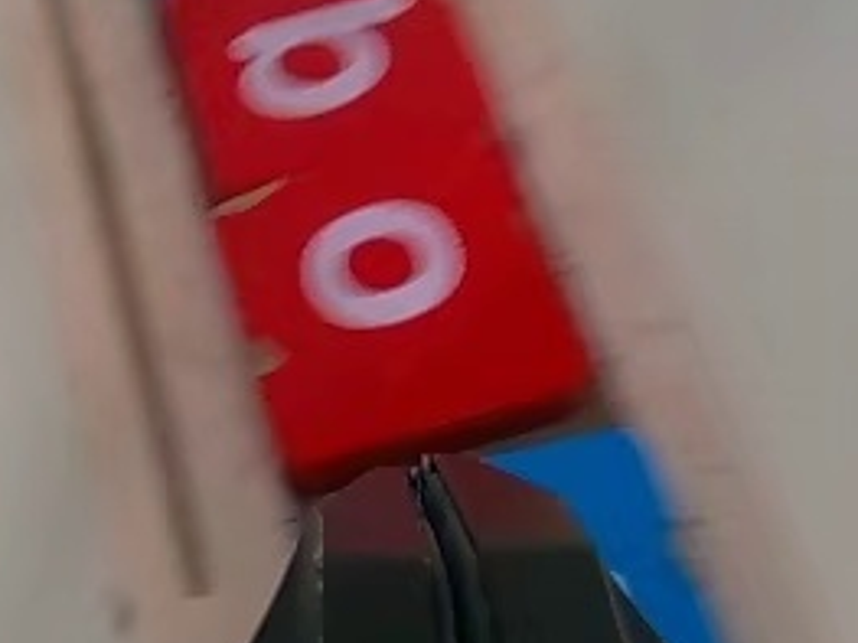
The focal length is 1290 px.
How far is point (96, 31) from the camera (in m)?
0.142
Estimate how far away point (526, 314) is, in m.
0.117
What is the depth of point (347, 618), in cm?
7.0
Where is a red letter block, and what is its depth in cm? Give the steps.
Pixel: (321, 50)
Edges: (184, 90), (452, 17)
Apparent size = sqrt((452 - 184)**2 + (90 - 17)**2) = 278 px
True size ~ 2.8 cm
Distance = focal length * true size / apparent size = 1290 * 2.8 / 278 = 13.0 cm
